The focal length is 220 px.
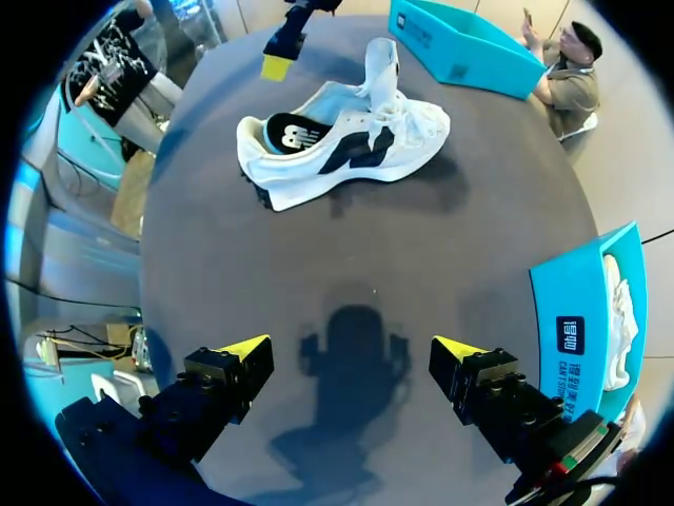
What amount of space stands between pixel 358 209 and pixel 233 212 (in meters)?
0.178

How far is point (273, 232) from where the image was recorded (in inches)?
10.77

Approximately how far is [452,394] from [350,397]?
0.639 ft

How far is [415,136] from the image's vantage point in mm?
244

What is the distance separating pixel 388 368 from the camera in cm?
24.2

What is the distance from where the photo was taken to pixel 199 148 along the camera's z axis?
307mm

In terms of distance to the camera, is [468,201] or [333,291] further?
[468,201]

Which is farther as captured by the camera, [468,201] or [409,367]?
[468,201]

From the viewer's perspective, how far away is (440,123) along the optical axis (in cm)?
25.2

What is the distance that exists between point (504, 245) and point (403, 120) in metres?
0.222

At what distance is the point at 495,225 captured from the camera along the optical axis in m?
0.275

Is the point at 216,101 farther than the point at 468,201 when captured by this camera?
Yes

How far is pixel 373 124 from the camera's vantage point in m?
0.206

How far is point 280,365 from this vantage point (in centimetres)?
24.2

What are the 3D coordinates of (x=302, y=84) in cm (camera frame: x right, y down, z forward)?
(-9.7, -34.5, 33.1)

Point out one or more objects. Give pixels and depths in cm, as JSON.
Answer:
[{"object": "shoe", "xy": [348, 142], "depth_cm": 21.0}]

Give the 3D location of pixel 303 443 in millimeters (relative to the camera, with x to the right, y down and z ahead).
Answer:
(-65, 250, 220)

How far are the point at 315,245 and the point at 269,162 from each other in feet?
0.376
